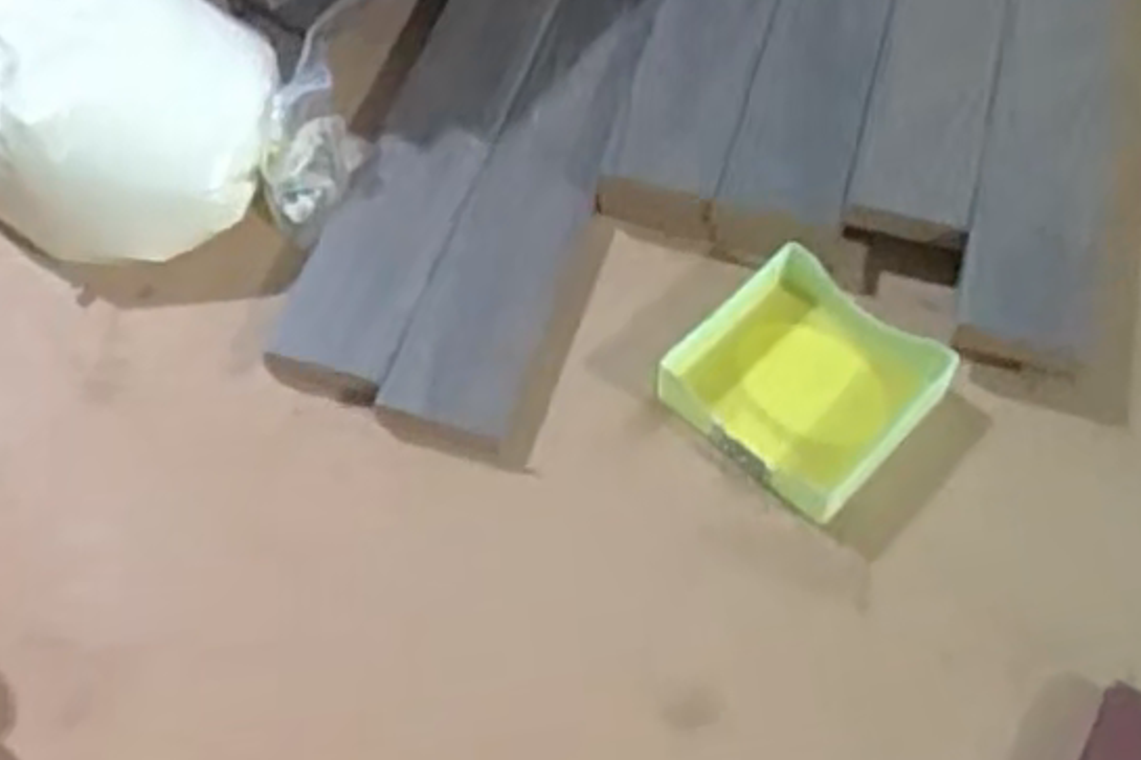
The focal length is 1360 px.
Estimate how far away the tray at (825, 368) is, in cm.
41.6
